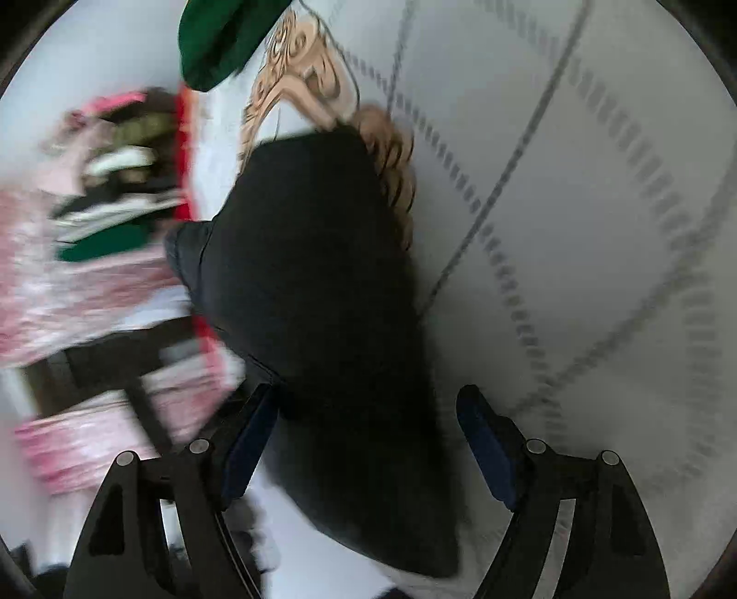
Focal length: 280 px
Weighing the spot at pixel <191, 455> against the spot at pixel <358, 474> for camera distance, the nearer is the spot at pixel <191, 455>.
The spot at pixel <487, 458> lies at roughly 0.080 m from the camera.
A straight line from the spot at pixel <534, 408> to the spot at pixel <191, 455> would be 0.110 m long.
